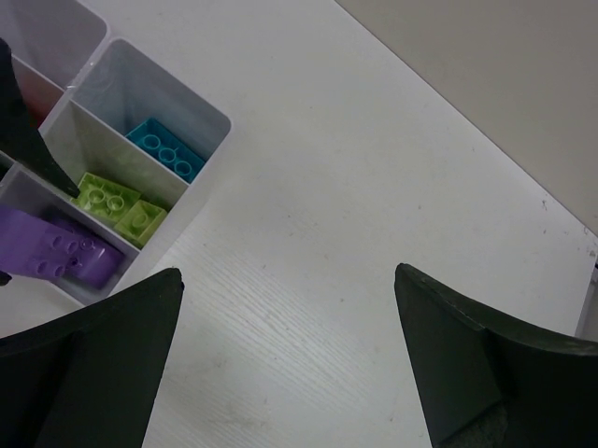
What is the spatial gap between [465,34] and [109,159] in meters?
0.403

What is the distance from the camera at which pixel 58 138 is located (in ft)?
0.811

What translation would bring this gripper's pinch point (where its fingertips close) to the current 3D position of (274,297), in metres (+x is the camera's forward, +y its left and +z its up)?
(0.206, 0.020, -0.048)

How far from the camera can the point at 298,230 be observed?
15.02 inches

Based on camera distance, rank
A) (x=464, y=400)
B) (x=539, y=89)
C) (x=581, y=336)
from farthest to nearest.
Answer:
(x=581, y=336) → (x=539, y=89) → (x=464, y=400)

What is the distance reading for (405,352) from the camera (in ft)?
1.253

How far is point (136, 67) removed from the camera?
24.8cm

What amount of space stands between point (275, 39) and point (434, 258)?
320mm

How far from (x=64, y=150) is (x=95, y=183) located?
0.057m

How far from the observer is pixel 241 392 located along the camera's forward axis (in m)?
0.322

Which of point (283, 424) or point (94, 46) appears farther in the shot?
point (283, 424)

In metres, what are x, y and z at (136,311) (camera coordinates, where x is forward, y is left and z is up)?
(0.109, 0.049, -0.025)

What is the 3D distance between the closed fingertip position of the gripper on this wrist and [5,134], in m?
0.135

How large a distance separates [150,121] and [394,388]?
33.5cm

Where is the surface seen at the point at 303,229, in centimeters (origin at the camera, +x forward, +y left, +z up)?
(38.4, -0.2, -0.2)

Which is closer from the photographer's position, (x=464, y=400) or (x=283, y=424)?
(x=464, y=400)

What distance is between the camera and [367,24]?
48.6 cm

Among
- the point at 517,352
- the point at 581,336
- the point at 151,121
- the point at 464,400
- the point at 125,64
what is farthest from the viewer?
the point at 581,336

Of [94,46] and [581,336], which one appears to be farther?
[581,336]

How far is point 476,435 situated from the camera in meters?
0.081

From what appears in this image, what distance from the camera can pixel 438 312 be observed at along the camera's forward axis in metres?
0.102

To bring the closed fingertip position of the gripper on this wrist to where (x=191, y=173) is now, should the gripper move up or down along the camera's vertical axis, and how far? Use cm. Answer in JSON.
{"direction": "up", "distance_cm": 6.3}

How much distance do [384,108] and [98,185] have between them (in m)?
0.336

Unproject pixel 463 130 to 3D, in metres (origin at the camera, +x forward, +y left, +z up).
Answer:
(0.498, -0.221, 0.131)

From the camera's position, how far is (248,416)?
31.8 centimetres

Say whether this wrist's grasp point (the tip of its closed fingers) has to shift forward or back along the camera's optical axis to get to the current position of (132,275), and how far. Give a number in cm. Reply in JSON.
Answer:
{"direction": "forward", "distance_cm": 10.3}

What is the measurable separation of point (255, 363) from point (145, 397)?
0.229m
